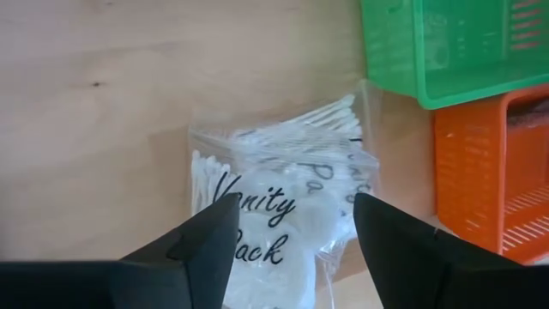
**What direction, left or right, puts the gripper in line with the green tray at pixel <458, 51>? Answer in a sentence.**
For the green tray at pixel <458, 51>, it's right.

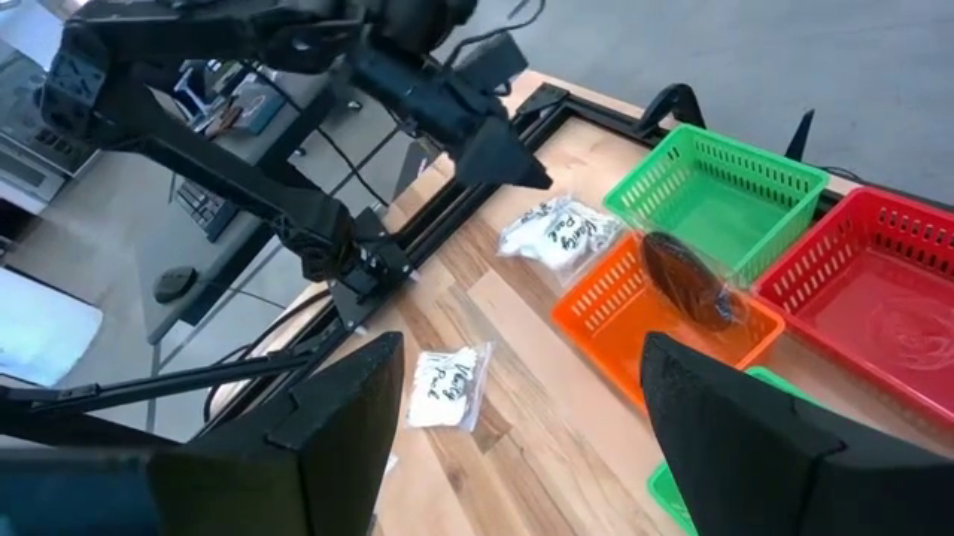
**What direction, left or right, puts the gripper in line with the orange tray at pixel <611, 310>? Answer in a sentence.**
For the orange tray at pixel <611, 310>, it's right.

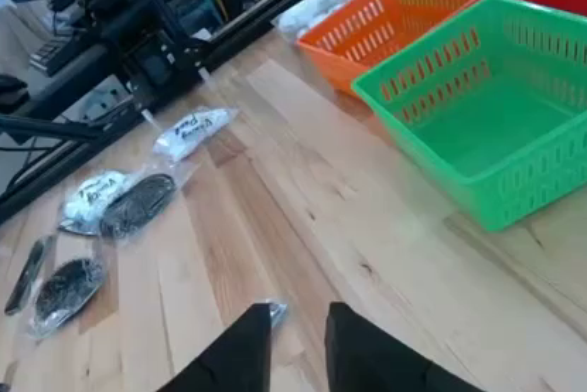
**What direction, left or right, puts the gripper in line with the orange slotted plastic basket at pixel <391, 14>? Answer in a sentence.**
For the orange slotted plastic basket at pixel <391, 14>, it's right.

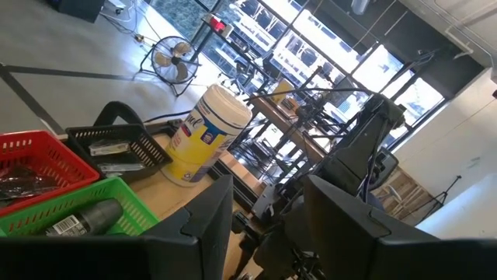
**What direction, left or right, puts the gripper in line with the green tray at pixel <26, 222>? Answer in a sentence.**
For the green tray, it's left.

